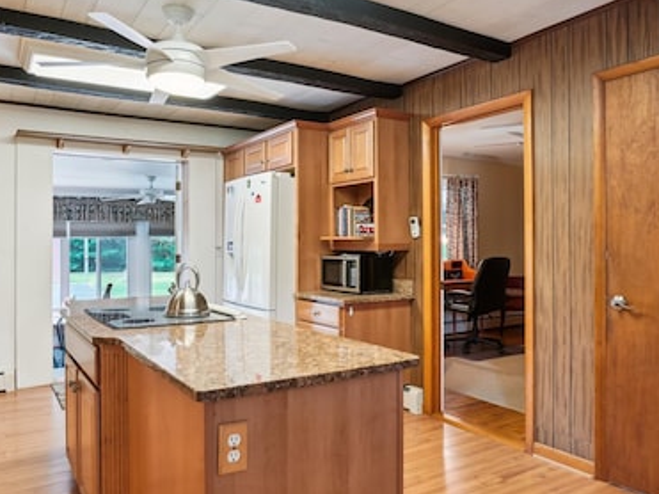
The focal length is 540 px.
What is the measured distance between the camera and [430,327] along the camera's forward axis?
390cm

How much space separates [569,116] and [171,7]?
7.06 feet

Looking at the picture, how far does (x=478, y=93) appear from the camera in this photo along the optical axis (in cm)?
355

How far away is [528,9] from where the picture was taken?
2843 millimetres

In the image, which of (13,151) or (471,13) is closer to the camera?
(471,13)

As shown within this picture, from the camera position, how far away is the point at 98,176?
25.8 ft

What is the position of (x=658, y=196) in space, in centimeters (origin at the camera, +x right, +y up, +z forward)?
(152, 23, 261)

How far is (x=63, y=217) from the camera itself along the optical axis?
29.7 ft

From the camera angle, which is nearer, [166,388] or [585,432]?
[166,388]

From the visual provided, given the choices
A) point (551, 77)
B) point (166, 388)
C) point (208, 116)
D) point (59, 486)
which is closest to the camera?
point (166, 388)

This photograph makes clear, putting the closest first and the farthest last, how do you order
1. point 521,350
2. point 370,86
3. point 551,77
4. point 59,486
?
point 59,486 < point 551,77 < point 370,86 < point 521,350

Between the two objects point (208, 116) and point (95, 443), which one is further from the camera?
point (208, 116)

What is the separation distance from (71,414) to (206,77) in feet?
5.82

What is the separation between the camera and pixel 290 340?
6.26 feet

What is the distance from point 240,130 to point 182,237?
124 centimetres

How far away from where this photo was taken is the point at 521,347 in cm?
628

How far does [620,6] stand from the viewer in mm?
2766

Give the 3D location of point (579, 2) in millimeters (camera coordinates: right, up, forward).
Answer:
(1223, 1194, 2775)

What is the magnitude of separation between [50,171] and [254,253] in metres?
1.90

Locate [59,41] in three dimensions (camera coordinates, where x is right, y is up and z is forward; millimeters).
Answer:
(-1489, 1123, 2953)

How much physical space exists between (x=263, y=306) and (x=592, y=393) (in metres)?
2.54

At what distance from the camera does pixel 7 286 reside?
4370mm

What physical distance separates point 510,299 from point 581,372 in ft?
15.1
